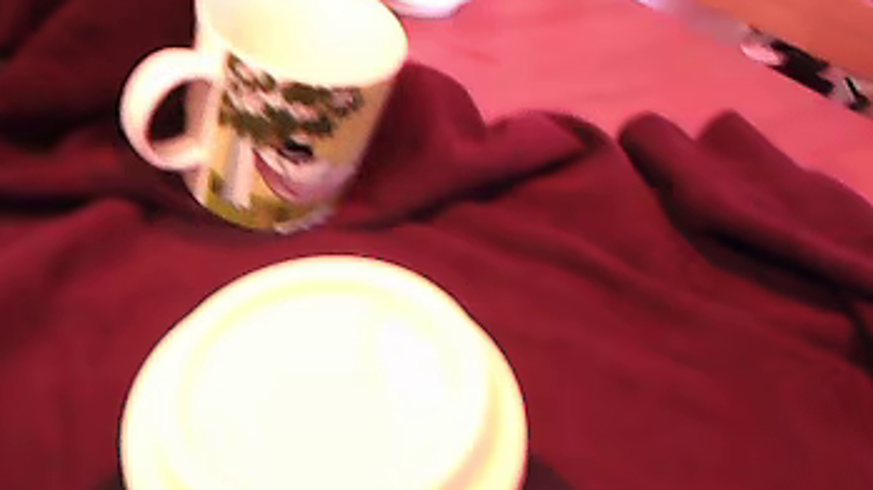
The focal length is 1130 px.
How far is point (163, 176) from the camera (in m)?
0.452
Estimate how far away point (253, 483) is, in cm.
8.8
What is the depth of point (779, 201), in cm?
51.2
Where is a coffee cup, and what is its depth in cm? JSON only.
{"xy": [286, 163], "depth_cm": 42.8}
